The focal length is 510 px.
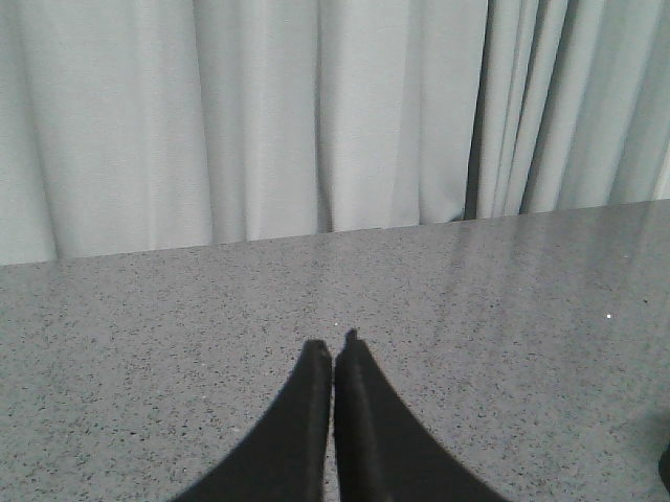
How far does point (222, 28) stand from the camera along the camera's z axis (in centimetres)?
53.3

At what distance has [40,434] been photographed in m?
0.323

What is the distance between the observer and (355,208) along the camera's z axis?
2.186 feet

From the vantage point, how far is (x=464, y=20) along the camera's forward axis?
664mm

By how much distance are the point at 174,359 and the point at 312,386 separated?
342 millimetres

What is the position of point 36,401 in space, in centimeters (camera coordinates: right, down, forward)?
(-20.1, 11.5, 35.0)

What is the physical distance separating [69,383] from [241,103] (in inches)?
12.71

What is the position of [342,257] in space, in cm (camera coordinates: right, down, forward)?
(0.8, 3.2, 59.4)

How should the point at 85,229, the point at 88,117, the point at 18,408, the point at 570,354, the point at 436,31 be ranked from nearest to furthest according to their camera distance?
the point at 18,408 → the point at 570,354 → the point at 88,117 → the point at 85,229 → the point at 436,31

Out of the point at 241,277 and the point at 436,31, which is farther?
the point at 436,31

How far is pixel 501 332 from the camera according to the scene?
0.477 m

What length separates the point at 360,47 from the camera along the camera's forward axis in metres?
0.585

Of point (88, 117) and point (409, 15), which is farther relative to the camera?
point (409, 15)

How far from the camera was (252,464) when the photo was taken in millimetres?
68

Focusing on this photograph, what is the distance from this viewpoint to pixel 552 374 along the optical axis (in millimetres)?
422

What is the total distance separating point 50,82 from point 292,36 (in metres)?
0.240

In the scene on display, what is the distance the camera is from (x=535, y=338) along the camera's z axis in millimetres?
472

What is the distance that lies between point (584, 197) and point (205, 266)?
0.651 m

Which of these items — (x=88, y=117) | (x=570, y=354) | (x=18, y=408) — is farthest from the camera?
(x=88, y=117)

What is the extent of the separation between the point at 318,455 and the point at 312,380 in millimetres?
21

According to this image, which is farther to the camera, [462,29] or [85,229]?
[462,29]

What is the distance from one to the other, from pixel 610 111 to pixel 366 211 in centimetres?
44.7

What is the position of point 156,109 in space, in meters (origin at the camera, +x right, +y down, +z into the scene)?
(-0.175, -0.118, 0.506)
